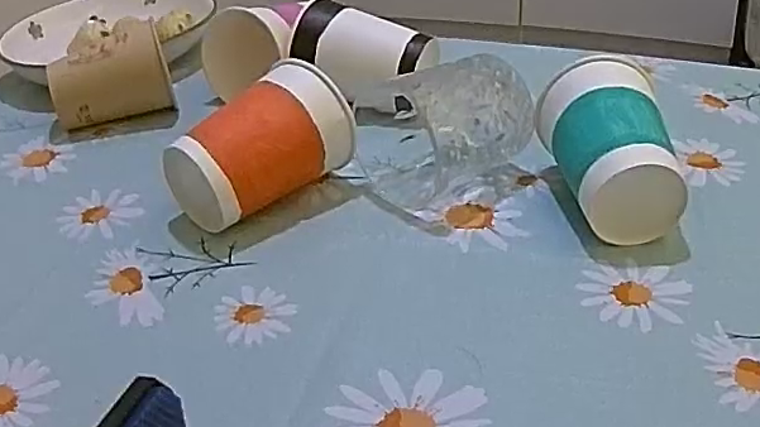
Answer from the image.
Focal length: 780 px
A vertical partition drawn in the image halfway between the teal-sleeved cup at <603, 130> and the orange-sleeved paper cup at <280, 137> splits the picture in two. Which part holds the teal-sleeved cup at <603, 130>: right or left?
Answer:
right
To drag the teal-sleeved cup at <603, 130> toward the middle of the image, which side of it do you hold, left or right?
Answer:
left
